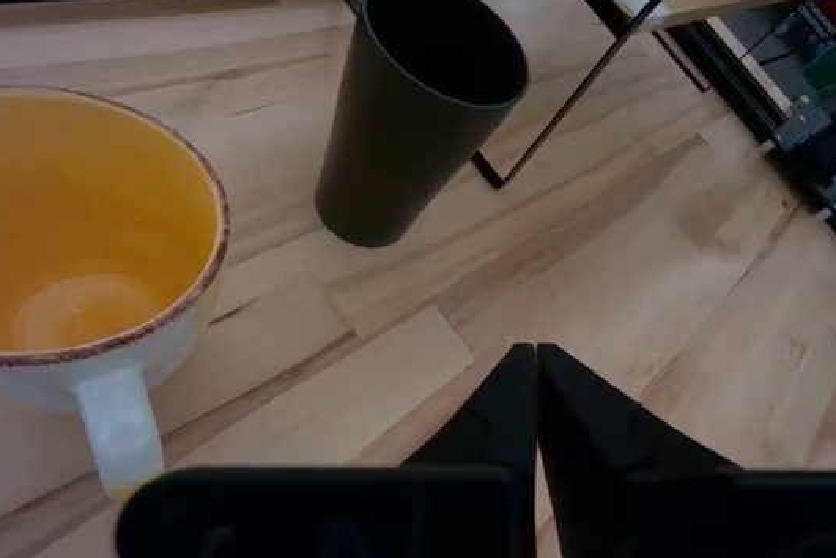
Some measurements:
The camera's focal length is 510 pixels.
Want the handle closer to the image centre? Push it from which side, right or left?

left

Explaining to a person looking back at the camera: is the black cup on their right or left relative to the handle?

left

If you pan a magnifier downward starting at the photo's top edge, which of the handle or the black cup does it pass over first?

the black cup

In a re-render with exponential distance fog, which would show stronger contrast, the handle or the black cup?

the handle

